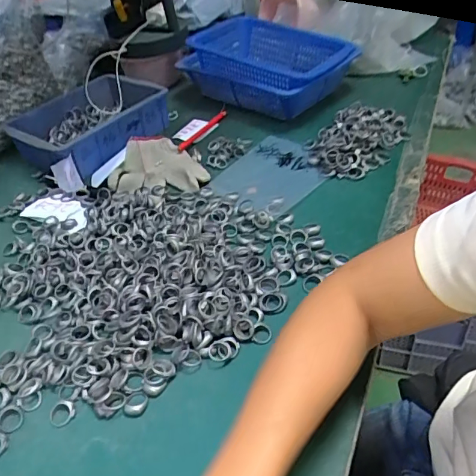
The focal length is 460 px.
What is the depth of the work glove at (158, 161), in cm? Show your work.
Opposite edges: (107, 179), (210, 178)
Real size ≈ 16.6 cm
Size in the image = √((210 − 107)² + (179 − 178)²) = 103 px
Distance from the camera = focal length × real size / size in the image = 460 × 16.6 / 103 = 74.1 cm
